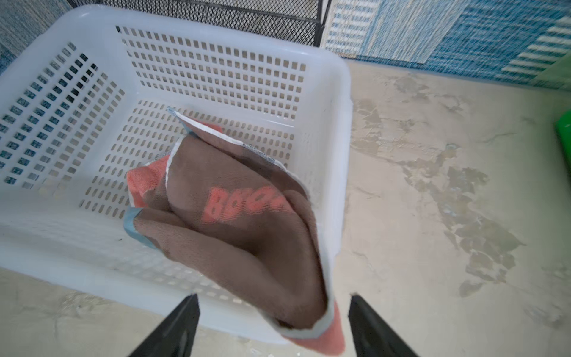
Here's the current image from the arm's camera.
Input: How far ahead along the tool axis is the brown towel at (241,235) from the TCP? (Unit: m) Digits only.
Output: 0.081
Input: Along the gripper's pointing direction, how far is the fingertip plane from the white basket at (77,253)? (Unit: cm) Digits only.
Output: 5.6
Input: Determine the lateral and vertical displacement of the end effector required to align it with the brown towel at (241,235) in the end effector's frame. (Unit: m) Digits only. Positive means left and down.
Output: (+0.029, +0.045)
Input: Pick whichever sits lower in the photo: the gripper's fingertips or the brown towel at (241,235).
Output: the gripper's fingertips
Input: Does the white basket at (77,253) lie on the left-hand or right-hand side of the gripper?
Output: left
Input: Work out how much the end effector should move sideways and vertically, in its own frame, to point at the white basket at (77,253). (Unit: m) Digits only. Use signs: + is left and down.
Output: (+0.155, +0.038)
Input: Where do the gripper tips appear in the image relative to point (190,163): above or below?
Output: below
